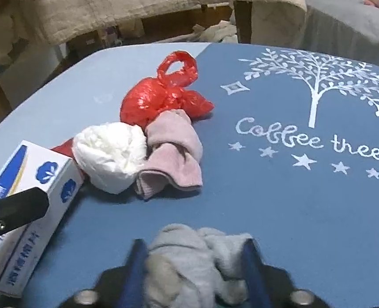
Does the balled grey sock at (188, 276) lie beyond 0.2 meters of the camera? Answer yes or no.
no

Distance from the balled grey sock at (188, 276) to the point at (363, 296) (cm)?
9.9

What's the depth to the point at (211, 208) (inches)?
7.0

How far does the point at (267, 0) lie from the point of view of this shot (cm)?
55.0

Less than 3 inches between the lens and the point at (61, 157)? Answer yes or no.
no

